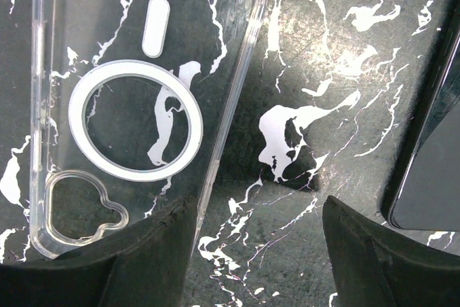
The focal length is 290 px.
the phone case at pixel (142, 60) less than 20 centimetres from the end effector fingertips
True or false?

true

